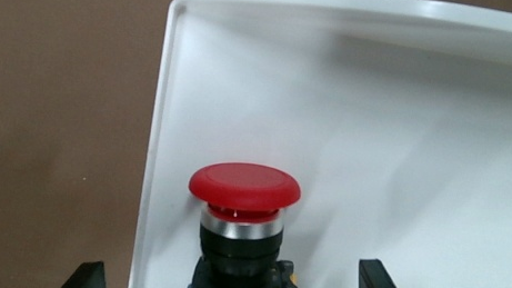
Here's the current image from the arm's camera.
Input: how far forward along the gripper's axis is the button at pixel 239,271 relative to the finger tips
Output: Around 0.007 m.
